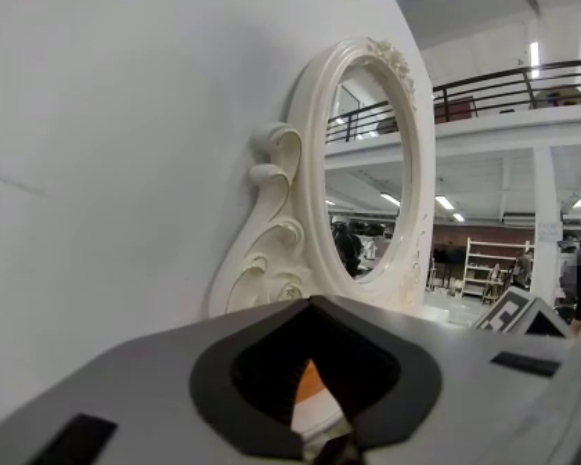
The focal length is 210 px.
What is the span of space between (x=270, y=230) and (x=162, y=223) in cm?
13.1

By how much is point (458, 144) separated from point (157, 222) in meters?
3.495

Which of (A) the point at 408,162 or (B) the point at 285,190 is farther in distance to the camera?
(A) the point at 408,162

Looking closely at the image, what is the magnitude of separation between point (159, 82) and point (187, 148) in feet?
0.295

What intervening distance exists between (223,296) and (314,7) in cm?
58.4

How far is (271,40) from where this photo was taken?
25.9 cm

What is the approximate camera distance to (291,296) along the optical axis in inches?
11.34

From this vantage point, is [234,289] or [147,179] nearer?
[147,179]

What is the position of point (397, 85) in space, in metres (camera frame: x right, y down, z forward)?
(0.315, -0.422, 0.471)

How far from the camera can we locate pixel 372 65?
0.400 meters

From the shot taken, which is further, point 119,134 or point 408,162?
point 408,162

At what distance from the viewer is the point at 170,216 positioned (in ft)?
0.733

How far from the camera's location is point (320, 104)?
0.289m

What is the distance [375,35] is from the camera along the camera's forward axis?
1.469 feet

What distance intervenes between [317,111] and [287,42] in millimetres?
153

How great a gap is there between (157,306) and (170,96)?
25.1 cm

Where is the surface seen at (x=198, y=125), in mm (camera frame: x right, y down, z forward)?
(-115, -129, 224)

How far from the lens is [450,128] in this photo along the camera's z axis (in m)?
2.301

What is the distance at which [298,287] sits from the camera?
0.310 m

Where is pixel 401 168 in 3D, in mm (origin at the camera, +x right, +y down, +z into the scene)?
(375, -209, 623)

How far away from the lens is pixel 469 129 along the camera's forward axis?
2107 mm
